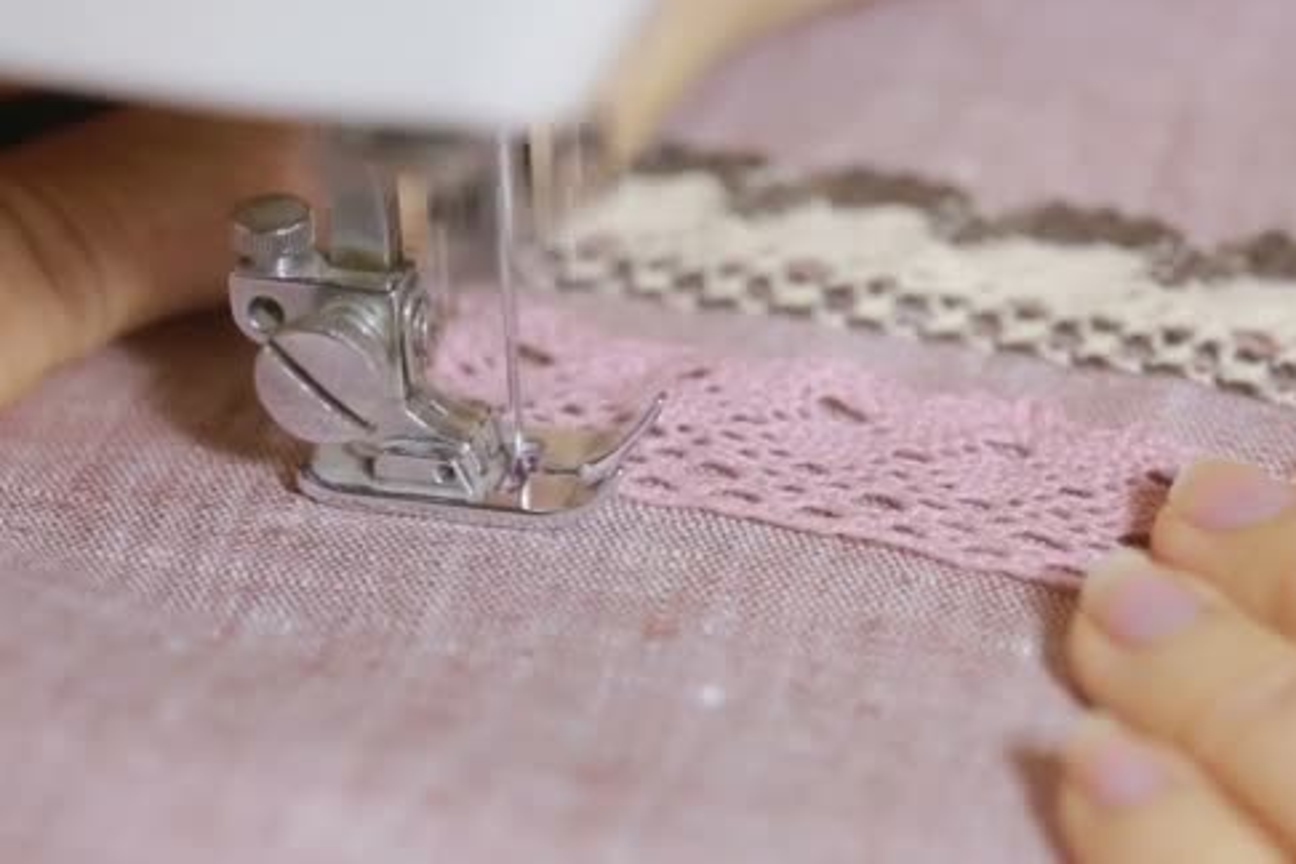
0.04 m: is the pink crochet lace trim at [836, 446] wider than that? Answer yes or no. Answer: No
Estimate how far from the lens the pink crochet lace trim at [836, 446] is. No need to be exact. Answer: 0.30 m
